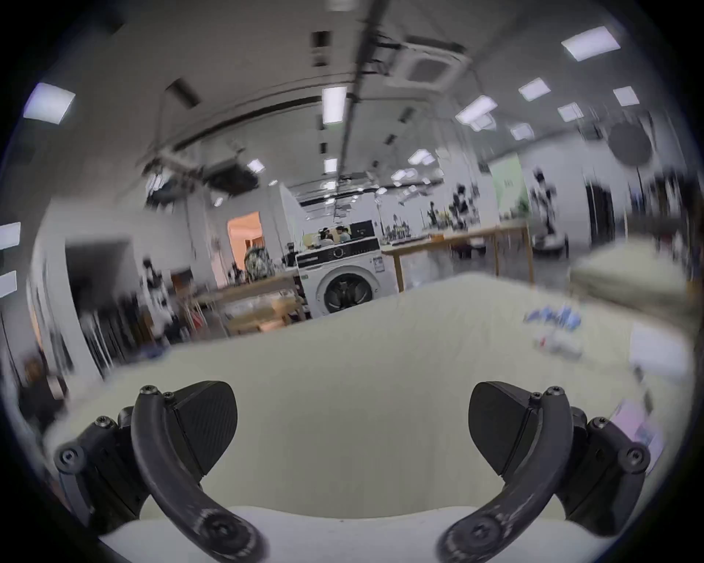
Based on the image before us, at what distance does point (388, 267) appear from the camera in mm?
1512

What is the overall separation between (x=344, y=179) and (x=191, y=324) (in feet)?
23.844

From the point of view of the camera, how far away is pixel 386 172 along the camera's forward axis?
7666 millimetres

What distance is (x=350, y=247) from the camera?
139.6cm

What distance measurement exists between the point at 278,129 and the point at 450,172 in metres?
5.689

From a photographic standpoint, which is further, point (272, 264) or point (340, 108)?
point (340, 108)

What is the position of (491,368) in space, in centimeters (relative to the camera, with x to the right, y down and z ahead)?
(29.3, 18.1, 34.9)

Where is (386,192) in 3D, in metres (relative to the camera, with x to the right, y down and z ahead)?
(1.391, -3.563, 7.797)

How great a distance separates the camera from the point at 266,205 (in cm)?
579.4

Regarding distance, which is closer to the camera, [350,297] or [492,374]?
[492,374]

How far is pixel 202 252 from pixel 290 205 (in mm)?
3359

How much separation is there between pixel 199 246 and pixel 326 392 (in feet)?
21.099

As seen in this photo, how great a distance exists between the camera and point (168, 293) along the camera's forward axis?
3.956m

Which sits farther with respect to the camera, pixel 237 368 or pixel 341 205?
pixel 341 205

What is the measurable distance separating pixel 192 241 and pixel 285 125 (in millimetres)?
4616

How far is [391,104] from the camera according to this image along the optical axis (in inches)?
196.71

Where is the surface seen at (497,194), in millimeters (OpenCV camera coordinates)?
(3615, -2173, 4088)

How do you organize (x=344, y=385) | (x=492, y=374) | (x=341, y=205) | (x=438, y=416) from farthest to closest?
(x=341, y=205) → (x=344, y=385) → (x=492, y=374) → (x=438, y=416)

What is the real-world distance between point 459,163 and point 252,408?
23.979 ft

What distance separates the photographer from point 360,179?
7.775 m

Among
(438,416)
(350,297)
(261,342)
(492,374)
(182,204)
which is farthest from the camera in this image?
(182,204)

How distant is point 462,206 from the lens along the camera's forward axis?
367.2 centimetres

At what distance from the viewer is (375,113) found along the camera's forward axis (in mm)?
5402
